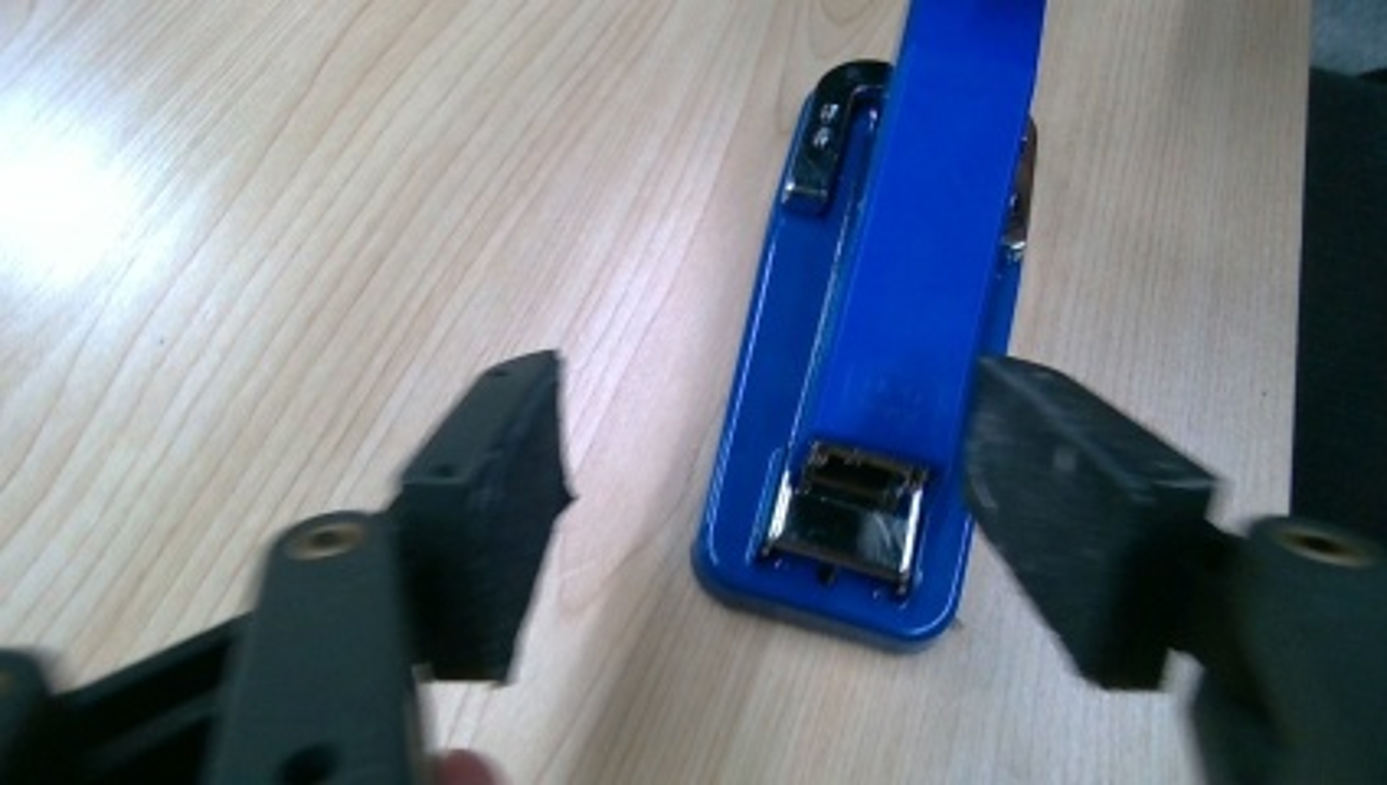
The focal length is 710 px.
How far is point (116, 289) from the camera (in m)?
0.164
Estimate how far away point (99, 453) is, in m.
0.147
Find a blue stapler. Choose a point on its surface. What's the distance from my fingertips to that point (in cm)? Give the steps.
Where the fingertips would meet: pixel (757, 405), depth ≈ 11.2 cm
Blue stapler: pixel (829, 547), depth ≈ 12.3 cm
Ahead = object depth − fingertip depth = 12.3 − 11.2 = 1.1 cm
Right of the fingertips ≈ 1.4 cm
Down from the fingertips ≈ 2.5 cm
Distance = √(ahead² + right² + down²) = √(1.1² + 1.4² + 2.5²) = 3.1 cm
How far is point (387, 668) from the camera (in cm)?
5.4
